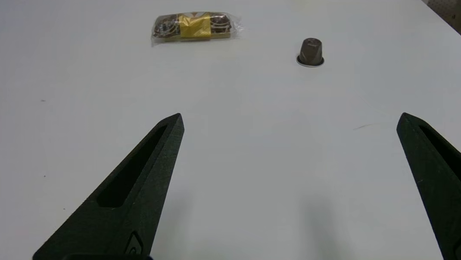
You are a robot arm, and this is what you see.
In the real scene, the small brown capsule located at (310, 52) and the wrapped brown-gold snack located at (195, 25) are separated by 16.4 centimeters, point to point.
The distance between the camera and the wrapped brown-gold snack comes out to 38.2 centimeters.
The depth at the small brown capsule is 34.3 centimeters.
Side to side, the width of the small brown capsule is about 2.8 centimeters.
